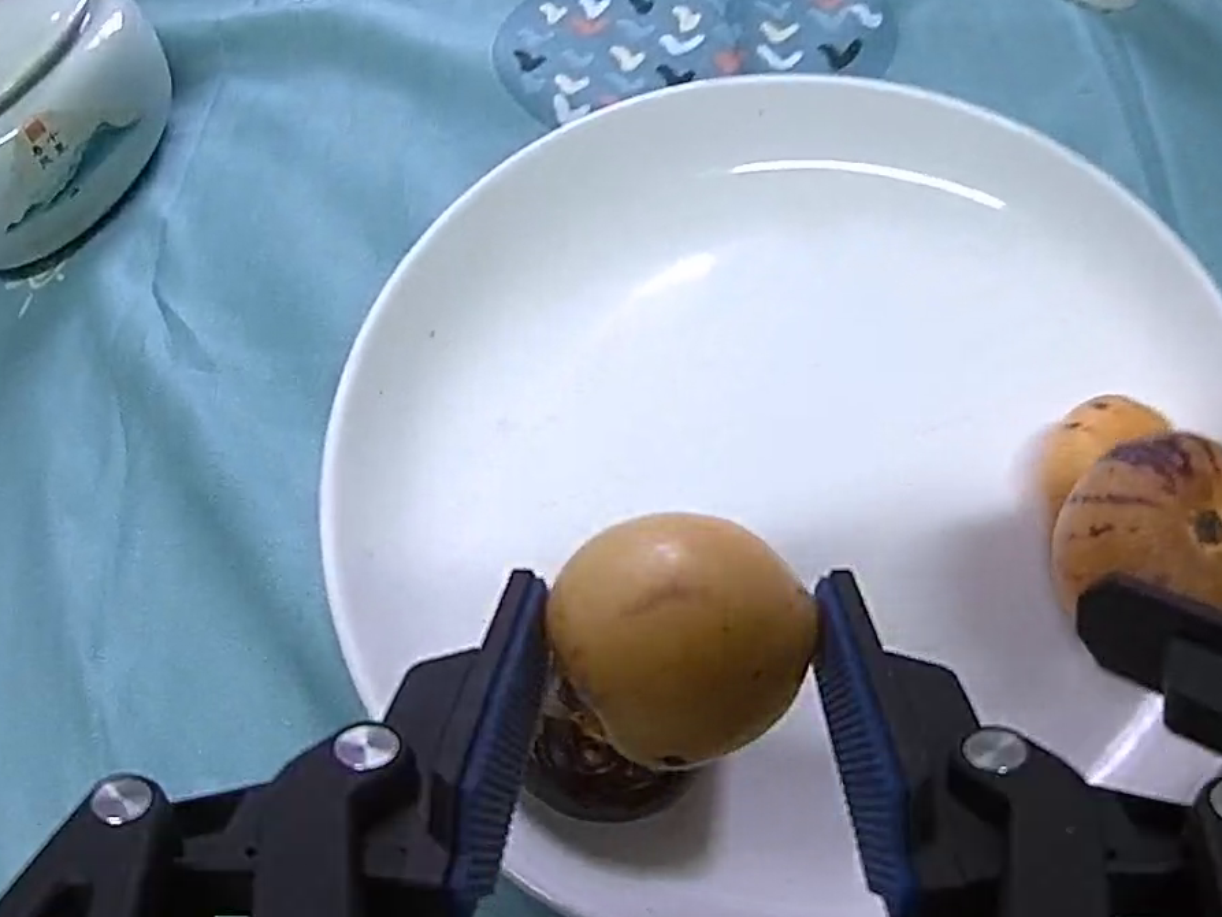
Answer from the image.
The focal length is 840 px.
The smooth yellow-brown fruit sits ten centimetres from the camera.
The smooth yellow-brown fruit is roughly three centimetres across.
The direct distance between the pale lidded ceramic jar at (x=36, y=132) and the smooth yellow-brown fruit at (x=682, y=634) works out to thirty centimetres.
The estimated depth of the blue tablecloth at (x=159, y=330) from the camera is twenty-six centimetres.
